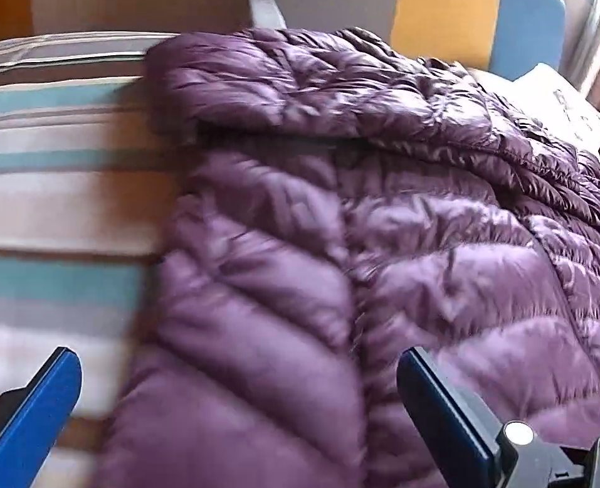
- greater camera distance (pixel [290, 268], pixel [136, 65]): Pixel [136, 65]
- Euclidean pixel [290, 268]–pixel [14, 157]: 218 mm
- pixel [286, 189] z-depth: 194 mm
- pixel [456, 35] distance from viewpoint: 1027 mm
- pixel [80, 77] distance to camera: 309 mm
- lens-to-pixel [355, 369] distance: 144 mm
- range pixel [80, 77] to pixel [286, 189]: 272 mm
